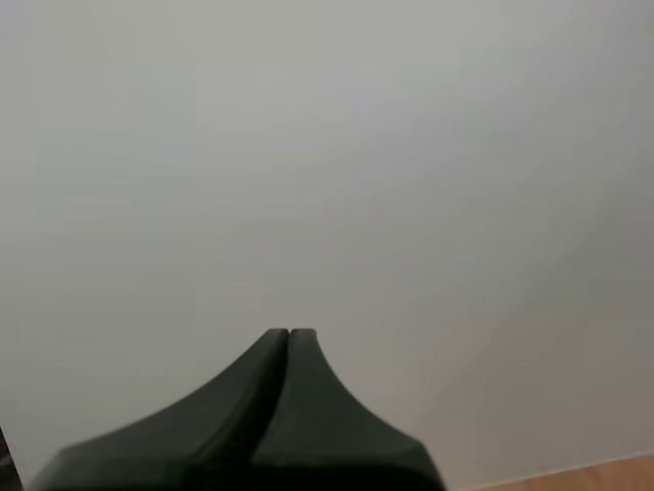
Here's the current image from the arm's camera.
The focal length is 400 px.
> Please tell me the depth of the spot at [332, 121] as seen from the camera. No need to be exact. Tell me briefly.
About 16 in.
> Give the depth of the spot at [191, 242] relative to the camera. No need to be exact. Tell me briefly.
About 17 in.
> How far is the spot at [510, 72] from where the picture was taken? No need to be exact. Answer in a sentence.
The depth is 16 in.
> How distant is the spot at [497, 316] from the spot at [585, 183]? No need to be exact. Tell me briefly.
approx 7 in
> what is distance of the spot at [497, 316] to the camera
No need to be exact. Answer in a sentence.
I'd say 17 in.
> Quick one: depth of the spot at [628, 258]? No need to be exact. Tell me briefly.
Estimated at 16 in.
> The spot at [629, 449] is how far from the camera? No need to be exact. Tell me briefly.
Somewhere near 17 in.
